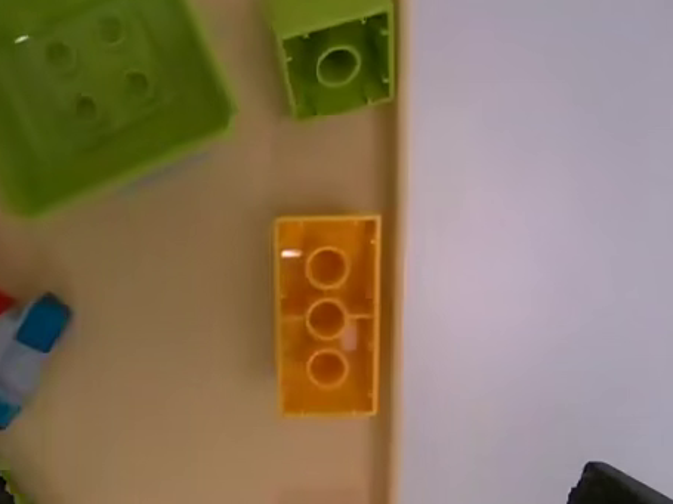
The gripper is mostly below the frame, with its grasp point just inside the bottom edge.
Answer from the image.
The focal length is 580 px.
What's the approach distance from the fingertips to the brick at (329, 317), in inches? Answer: That'd be 3 inches.
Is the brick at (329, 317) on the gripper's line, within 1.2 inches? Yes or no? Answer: Yes.
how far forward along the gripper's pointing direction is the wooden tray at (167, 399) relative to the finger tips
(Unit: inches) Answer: 4 inches along the approach axis.
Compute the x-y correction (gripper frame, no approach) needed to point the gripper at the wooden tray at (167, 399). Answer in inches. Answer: It's 2 inches left and 2 inches down in the gripper's frame.
